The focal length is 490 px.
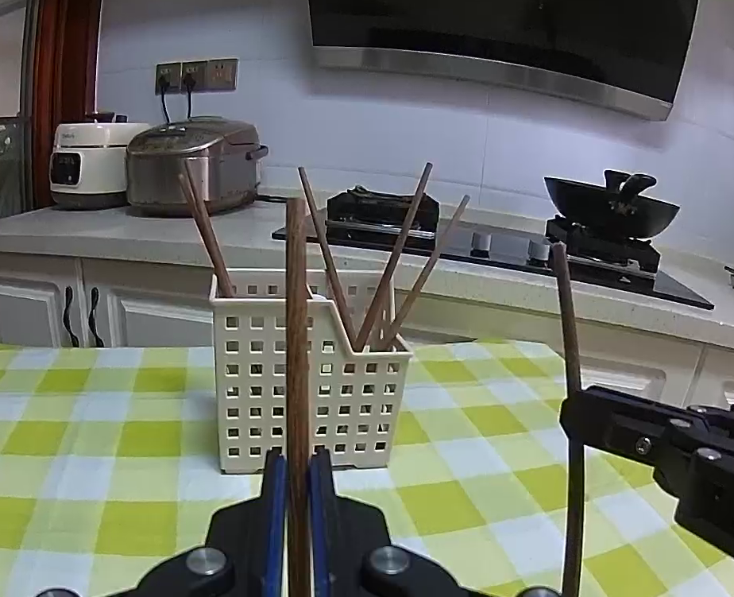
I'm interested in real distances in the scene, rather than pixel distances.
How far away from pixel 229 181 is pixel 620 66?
95.7 centimetres

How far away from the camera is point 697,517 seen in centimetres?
8.9

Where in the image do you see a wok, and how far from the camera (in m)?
[611, 213], 0.834 m

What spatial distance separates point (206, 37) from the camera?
1.21 meters

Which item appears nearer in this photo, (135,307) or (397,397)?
(397,397)

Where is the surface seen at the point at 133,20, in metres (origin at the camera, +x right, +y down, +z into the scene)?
(-0.674, -0.879, 1.206)

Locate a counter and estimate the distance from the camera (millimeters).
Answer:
(110, 237), 766 millimeters

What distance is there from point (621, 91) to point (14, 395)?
1.32 metres

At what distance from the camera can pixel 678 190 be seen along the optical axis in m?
1.15

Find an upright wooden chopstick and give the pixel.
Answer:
(299, 340)

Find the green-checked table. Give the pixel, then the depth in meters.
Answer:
(23,459), 0.324 meters

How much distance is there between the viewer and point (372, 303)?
38.5 centimetres

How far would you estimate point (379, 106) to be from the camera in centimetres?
121.2

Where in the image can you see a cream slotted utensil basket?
(319,396)

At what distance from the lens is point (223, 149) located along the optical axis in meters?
0.98

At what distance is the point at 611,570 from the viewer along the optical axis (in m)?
0.29

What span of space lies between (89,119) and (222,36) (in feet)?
1.44

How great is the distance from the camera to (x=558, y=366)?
0.65m

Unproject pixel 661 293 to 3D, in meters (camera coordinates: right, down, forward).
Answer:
(0.518, -0.021, 0.749)

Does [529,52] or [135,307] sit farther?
[529,52]

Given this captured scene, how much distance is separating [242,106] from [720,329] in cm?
123.5

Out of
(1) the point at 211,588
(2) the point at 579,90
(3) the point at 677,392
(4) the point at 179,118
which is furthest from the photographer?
(4) the point at 179,118
